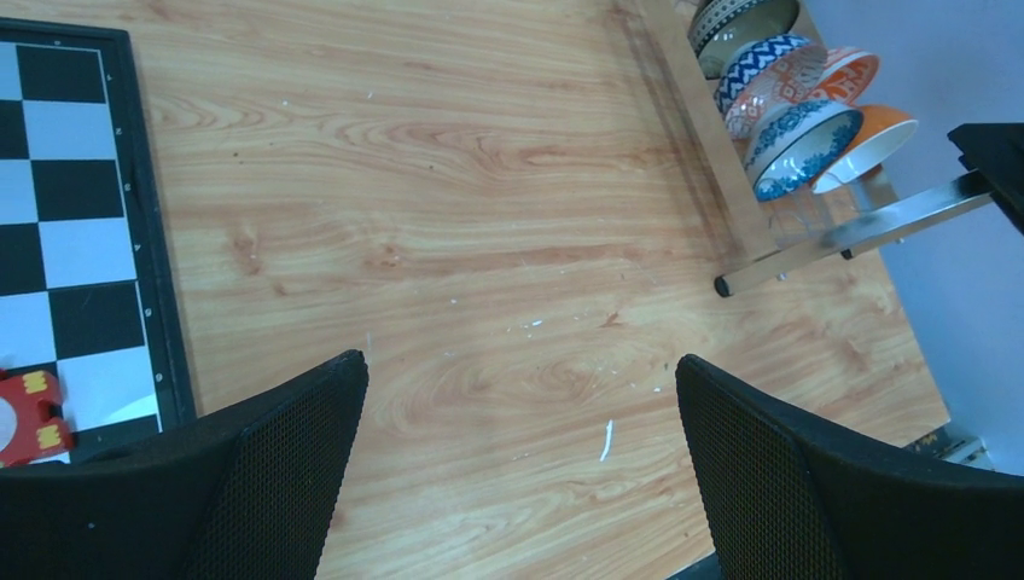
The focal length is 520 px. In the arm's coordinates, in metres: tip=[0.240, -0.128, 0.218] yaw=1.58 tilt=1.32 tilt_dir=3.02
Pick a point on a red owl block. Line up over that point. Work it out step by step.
Red owl block: pixel (33, 429)
Spot straight below the gripper: (362, 444)
Error right in the picture ≈ -0.147 m
Error up in the picture ≈ -0.012 m (measured in the arm's xy plane; from this camera angle, the point appears above the landing spot)
Picture right, in the arm's axes = (cos(yaw), sin(yaw)) = (cos(1.58), sin(1.58)) = (-0.009, 1.000)
Picture up, in the arm's axes = (-sin(yaw), cos(yaw)) = (-1.000, -0.009)
Move = error right · picture right + error up · picture up = -0.147 · (-0.009, 1.000) + (-0.012) · (-1.000, -0.009) = (0.013, -0.147) m
Target = tip + move = (0.240, -0.128) + (0.013, -0.147) = (0.253, -0.275) m
Distance to move = √(0.013² + (-0.147)²) = 0.148 m
Lined up before moving (within 0.02 m)? 0.148 ≥ 0.02, so no
